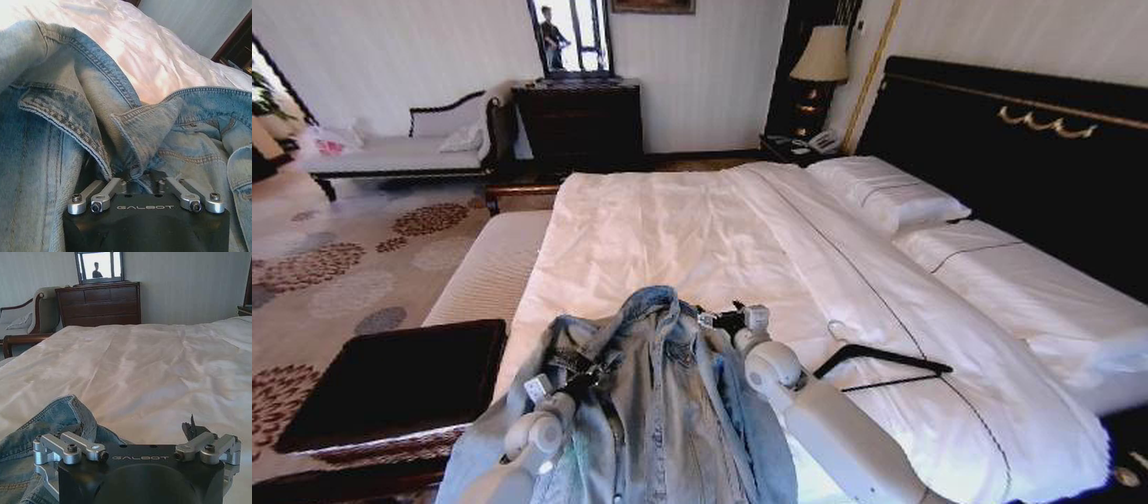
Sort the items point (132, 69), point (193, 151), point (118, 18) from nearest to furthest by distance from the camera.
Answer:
point (193, 151), point (132, 69), point (118, 18)

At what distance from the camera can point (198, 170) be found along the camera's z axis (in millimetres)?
325

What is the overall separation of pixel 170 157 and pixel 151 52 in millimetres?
470

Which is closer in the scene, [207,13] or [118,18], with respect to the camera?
[118,18]

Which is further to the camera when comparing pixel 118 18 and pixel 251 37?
pixel 251 37

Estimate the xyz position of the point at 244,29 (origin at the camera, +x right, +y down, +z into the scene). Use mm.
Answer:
(1809, -1481, 3141)

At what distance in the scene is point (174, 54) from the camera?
915 mm

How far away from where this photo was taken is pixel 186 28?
10.687ft

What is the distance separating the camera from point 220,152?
0.368 m

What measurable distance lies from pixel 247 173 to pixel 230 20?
3.664 meters

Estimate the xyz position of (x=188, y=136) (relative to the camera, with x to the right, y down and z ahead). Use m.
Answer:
(0.113, 0.020, 0.375)

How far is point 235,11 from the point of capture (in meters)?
3.128

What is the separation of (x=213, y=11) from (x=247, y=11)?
51.2cm

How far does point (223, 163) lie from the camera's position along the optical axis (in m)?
0.337

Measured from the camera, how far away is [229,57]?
11.059ft

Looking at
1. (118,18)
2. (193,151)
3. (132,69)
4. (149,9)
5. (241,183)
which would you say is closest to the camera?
(241,183)

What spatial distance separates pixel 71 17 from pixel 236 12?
3.533 m

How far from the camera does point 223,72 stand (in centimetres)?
139.3

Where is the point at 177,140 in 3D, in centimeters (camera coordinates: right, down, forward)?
(8.8, 2.4, 35.5)

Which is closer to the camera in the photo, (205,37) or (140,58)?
(140,58)

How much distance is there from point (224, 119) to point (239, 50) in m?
3.524

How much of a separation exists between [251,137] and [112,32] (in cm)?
49.8

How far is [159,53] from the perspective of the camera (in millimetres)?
701
